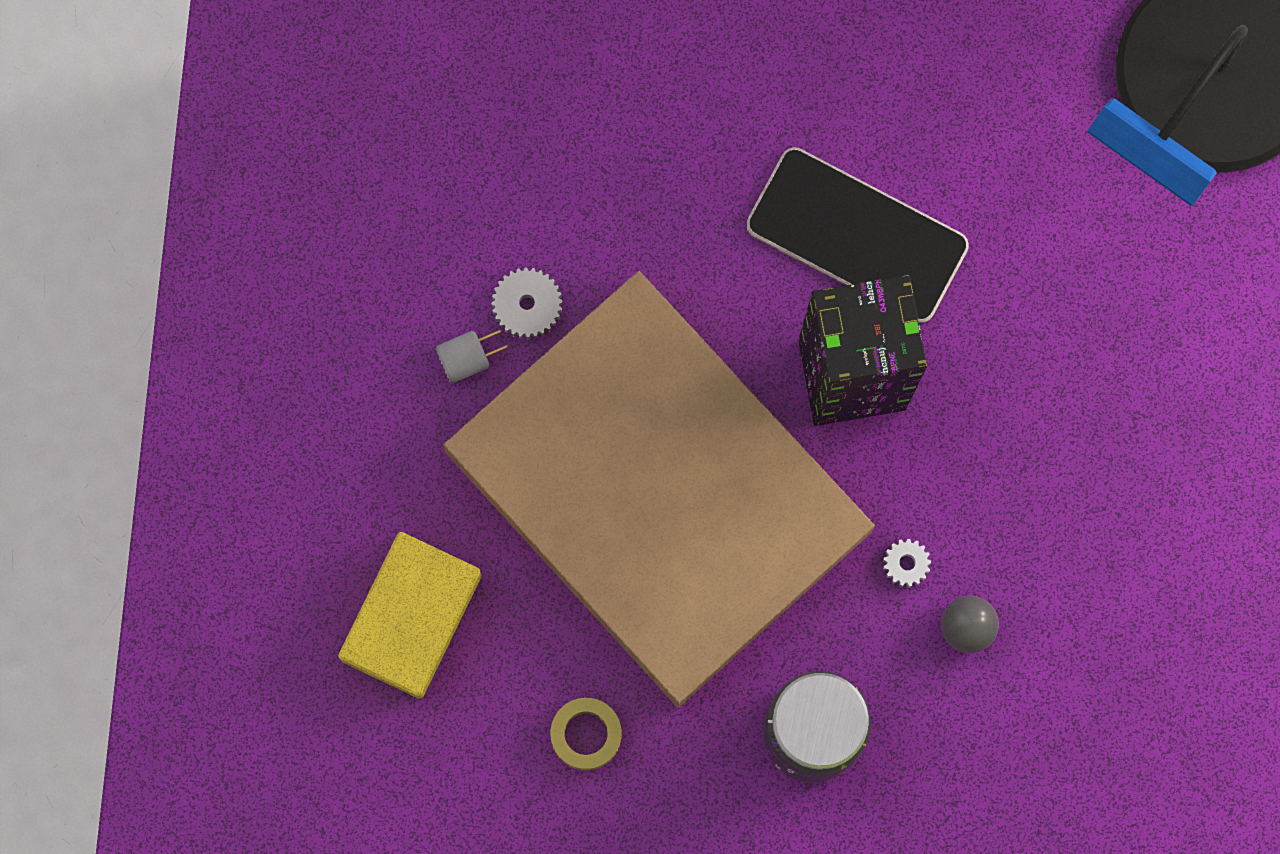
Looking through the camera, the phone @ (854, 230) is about 2.9 meters away.
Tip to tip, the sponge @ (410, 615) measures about 0.1 meters.
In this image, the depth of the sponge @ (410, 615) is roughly 2.8 meters.
